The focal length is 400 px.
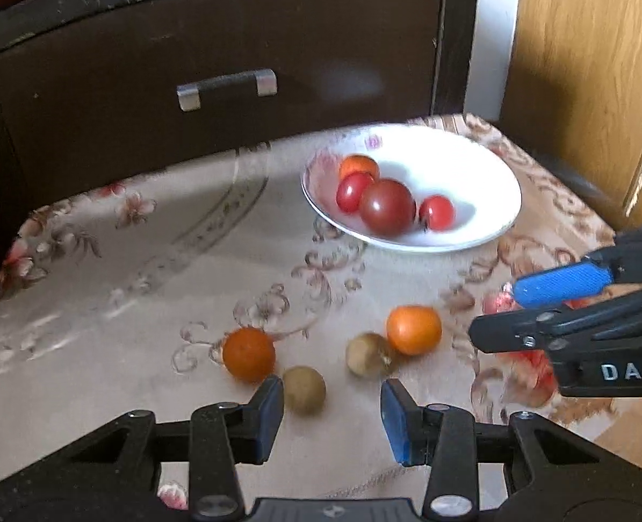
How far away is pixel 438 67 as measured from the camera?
15.60 inches

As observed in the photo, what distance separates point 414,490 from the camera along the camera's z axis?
6.96 inches

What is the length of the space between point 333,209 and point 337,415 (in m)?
0.163

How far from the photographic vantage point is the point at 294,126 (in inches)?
15.61

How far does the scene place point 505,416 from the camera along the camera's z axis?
202 millimetres

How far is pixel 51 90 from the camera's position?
0.923ft

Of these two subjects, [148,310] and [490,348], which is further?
[148,310]

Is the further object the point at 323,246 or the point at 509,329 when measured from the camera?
the point at 323,246

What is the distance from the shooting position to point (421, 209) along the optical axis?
0.300m

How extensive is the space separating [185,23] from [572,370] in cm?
37.0

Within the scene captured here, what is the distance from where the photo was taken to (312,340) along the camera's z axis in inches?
9.83

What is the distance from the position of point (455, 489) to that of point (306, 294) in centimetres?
21.9

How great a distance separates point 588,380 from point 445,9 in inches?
15.55

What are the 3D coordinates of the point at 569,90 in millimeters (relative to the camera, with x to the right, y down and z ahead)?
(534, -386, 691)

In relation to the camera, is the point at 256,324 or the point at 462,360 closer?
the point at 462,360

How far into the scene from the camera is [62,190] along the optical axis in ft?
1.126

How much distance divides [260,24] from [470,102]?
751mm

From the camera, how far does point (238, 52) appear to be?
33.0 centimetres

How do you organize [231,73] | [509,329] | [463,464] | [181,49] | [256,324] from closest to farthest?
[463,464]
[509,329]
[256,324]
[181,49]
[231,73]

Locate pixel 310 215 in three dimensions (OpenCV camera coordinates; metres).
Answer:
(-0.009, -0.038, 0.339)

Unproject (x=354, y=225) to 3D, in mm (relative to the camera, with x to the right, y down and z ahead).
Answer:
(25, -27, 301)

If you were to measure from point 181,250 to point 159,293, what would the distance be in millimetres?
46

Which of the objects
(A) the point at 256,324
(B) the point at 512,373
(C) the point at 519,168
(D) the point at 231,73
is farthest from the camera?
(C) the point at 519,168
